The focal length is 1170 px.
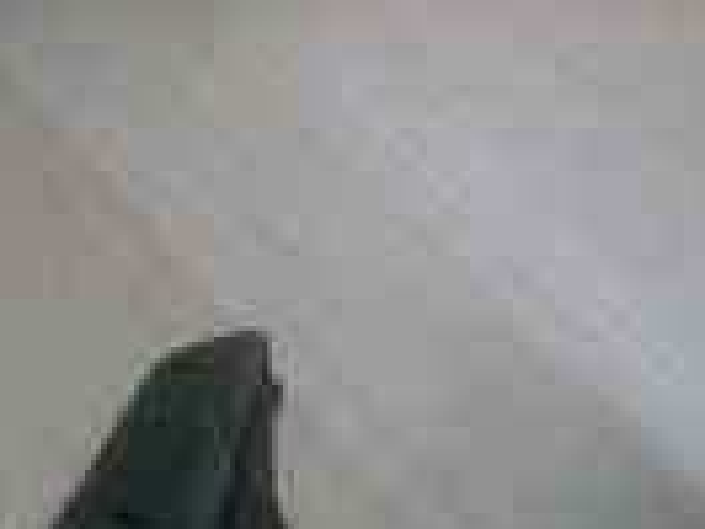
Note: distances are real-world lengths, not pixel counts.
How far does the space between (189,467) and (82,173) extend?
10.2cm

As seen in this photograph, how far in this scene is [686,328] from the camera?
0.14 m

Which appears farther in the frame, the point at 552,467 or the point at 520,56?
the point at 520,56

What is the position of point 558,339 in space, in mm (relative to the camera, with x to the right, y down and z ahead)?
(26, 9, 142)

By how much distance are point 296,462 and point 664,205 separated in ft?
0.19

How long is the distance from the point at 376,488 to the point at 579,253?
0.04 metres

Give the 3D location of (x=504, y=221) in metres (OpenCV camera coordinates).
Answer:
(0.020, -0.005, 0.152)

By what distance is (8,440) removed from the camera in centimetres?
15.6

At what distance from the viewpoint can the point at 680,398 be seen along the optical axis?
0.14 m

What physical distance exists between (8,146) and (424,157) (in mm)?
65

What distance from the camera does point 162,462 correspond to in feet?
0.26

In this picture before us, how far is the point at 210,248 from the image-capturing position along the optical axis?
162mm

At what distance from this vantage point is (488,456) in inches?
5.43

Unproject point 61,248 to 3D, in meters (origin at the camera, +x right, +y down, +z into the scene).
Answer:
(-0.041, -0.002, 0.168)

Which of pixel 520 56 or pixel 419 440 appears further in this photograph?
pixel 520 56

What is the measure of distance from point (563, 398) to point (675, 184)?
0.03 metres

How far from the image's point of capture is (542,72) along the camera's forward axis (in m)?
0.16

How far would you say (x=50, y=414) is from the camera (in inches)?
6.15

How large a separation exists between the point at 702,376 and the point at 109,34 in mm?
105

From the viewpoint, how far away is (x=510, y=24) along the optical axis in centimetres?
16.6
